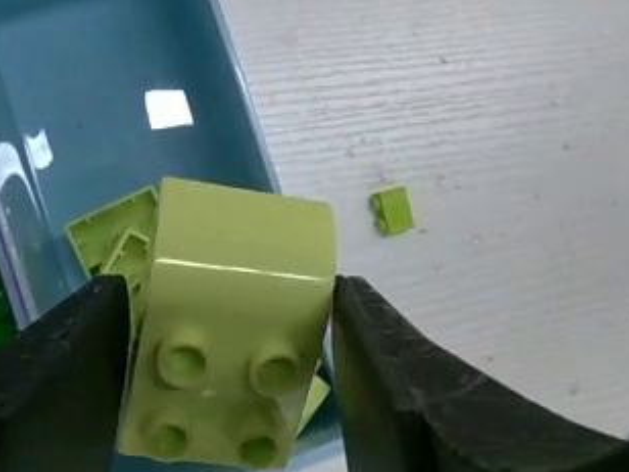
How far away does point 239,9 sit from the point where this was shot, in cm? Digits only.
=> 28.6
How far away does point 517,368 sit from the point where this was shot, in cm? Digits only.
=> 30.2
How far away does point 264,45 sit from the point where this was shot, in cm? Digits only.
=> 28.7
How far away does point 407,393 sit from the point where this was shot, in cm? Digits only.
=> 9.1
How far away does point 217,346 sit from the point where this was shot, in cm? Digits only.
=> 13.9
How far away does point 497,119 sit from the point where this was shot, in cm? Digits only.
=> 30.2
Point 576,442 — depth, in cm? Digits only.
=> 7.4
